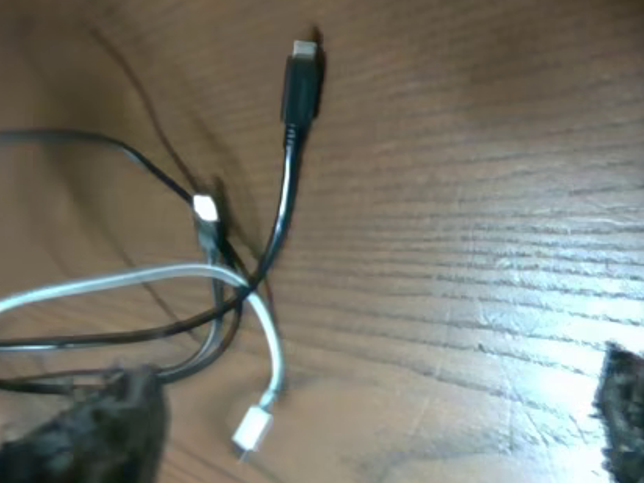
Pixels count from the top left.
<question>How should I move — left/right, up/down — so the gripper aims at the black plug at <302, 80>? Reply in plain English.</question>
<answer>Move 22 millimetres to the left and 47 millimetres up.</answer>
